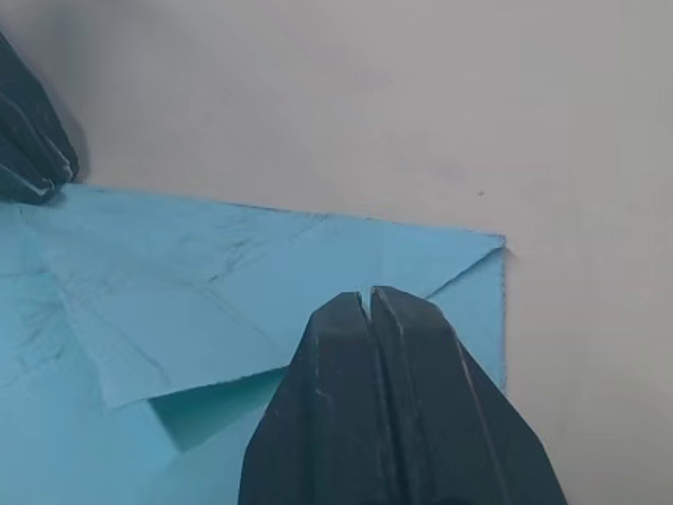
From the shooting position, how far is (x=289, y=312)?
101mm

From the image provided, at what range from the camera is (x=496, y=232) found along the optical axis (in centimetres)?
11.5

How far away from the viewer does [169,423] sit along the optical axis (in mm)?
87

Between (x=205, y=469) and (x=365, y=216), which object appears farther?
(x=365, y=216)

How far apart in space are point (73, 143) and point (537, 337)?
0.096 meters

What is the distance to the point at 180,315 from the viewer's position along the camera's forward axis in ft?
0.322

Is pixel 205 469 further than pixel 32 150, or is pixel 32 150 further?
pixel 32 150

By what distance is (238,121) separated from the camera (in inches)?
5.07

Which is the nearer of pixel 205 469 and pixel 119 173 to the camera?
pixel 205 469

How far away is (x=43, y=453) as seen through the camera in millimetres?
89

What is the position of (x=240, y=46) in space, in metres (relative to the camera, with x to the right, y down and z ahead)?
(-0.022, -0.048, 0.142)

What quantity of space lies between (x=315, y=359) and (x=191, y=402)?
0.087 ft

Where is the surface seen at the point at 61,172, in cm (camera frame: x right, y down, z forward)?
(-5.3, -1.5, 11.7)

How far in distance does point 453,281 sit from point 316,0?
0.275ft

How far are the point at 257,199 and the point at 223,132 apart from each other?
0.019 metres

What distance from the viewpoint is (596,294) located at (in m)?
0.109

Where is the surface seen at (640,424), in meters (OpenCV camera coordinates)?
(0.047, 0.026, 0.096)

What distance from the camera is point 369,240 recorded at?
11.3 cm

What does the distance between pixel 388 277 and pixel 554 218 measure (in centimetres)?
3.5

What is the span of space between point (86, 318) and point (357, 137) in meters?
0.063

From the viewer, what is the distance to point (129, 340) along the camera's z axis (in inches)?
3.69
